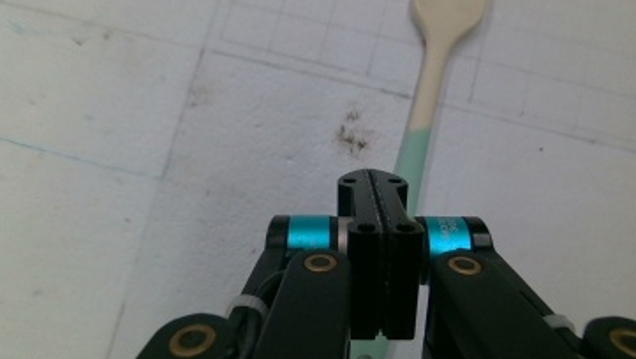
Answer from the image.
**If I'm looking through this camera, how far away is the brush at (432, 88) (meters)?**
0.172 meters

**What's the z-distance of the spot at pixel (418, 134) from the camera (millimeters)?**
169 millimeters

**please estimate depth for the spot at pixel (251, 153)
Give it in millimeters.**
173 millimeters

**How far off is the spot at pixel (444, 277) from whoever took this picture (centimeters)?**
6.6 centimeters

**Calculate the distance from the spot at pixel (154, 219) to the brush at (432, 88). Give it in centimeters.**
13.7 centimeters

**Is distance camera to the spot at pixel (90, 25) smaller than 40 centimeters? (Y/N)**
Y

